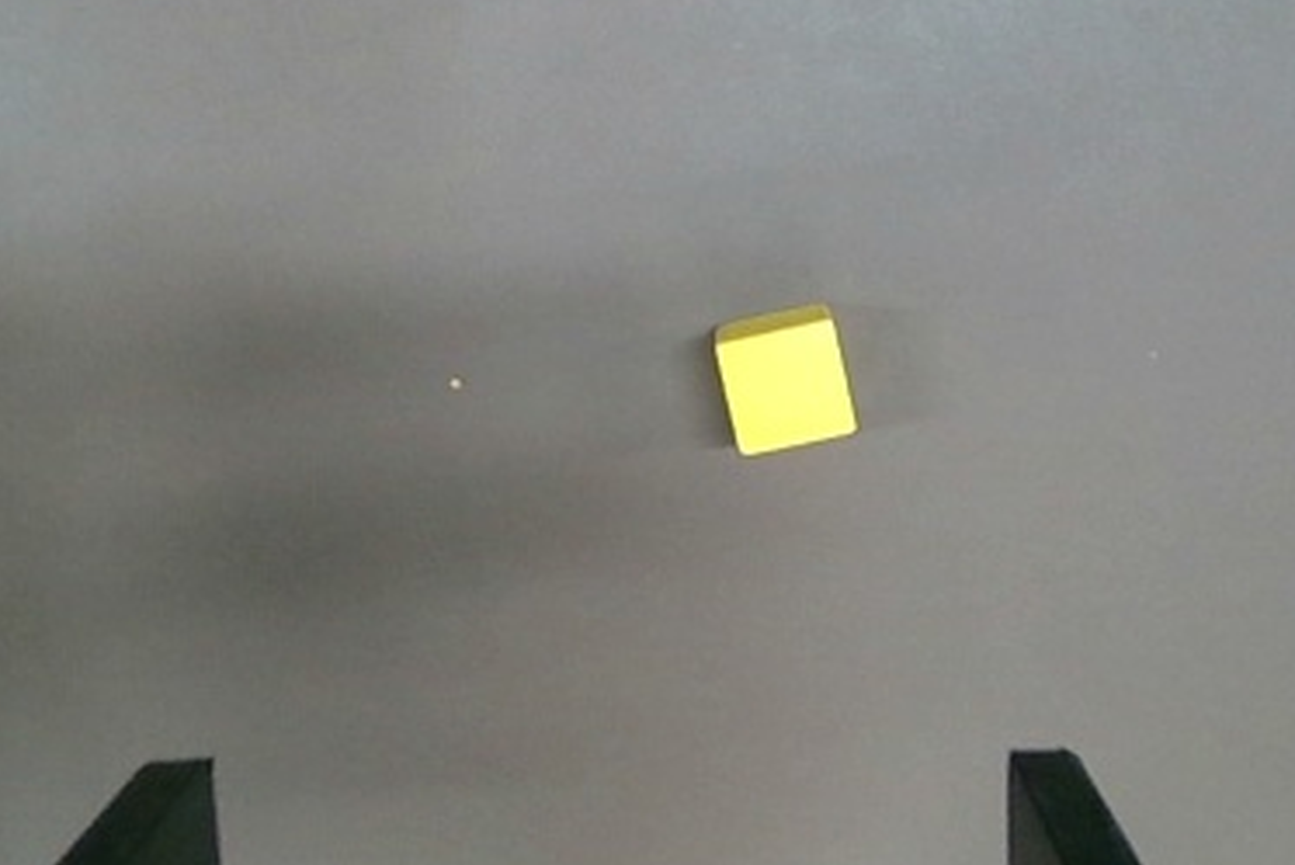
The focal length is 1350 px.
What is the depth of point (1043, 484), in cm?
60.2
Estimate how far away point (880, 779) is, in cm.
62.5
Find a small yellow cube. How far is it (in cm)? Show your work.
Position in the image: (782, 369)
Opposite edges: (770, 313), (798, 442)
Size in the image = sqrt((798 - 770)^2 + (442 - 313)^2) = 132 px
Physical size ≈ 5.4 cm
Distance from the camera = focal length * physical size / size in the image = 1350 * 5.4 / 132 = 55.2 cm
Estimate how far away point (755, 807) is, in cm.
62.9
